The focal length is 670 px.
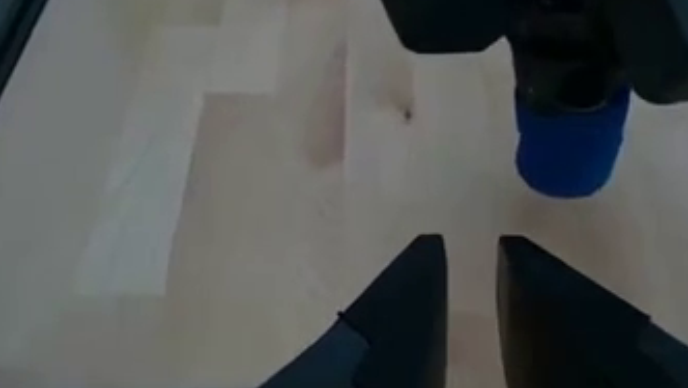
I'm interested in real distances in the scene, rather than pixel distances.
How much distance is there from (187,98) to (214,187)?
0.235 feet

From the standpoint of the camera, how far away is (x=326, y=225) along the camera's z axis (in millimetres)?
360

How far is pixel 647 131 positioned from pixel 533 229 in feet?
0.374

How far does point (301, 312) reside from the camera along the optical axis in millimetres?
330

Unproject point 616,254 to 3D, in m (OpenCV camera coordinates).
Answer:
(0.146, 0.032, 0.352)

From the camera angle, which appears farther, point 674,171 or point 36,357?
point 674,171

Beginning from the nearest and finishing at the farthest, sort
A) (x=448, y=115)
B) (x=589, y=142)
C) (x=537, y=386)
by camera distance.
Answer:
(x=537, y=386) → (x=589, y=142) → (x=448, y=115)

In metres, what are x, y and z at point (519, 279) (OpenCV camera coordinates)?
(0.023, 0.011, 0.087)

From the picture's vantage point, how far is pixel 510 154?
0.391 metres

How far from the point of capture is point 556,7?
25.1 centimetres

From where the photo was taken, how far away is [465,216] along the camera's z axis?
364mm

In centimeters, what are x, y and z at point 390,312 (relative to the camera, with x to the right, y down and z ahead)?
(0.5, 1.3, 7.7)

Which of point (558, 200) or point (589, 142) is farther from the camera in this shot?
point (558, 200)

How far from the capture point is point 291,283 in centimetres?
34.0

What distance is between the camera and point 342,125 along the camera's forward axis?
15.81 inches

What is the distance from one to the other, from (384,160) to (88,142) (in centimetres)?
16.7

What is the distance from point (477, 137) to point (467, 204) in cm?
5.0

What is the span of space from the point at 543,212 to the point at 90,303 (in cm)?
23.6

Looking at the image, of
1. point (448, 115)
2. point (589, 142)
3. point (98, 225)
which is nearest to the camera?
point (589, 142)

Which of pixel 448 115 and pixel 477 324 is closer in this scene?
pixel 477 324

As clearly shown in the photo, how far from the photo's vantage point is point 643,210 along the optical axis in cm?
36.9

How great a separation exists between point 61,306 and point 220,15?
22.0cm

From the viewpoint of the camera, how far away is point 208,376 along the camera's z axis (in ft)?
1.021
